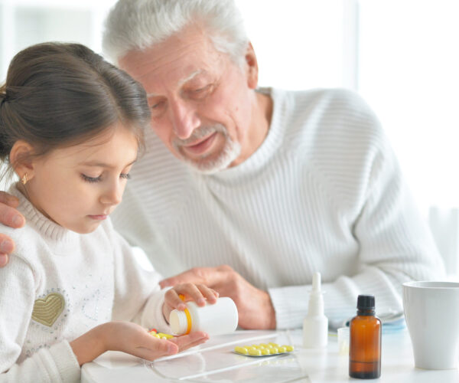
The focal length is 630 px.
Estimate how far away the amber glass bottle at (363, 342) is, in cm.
101.4
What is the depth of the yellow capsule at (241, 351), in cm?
118.4
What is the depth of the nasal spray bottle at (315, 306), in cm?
126.8
